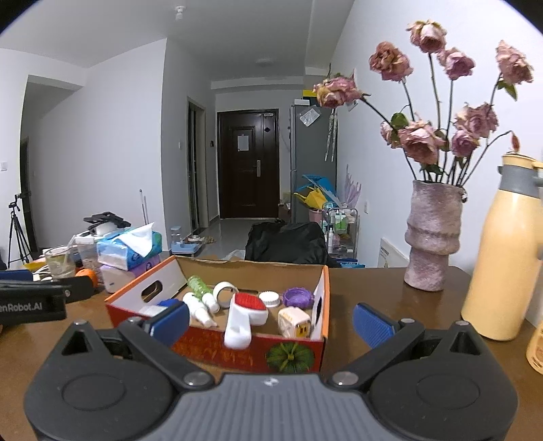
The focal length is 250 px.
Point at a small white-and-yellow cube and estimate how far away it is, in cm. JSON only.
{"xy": [293, 322], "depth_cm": 34.5}
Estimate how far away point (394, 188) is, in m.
1.279
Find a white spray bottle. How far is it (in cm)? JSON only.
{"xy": [197, 310], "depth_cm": 40.6}
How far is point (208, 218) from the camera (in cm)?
416.4
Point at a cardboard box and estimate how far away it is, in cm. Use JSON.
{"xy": [218, 345], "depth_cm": 29.1}
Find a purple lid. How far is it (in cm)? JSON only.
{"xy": [297, 297], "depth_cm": 46.2}
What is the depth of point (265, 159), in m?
4.535
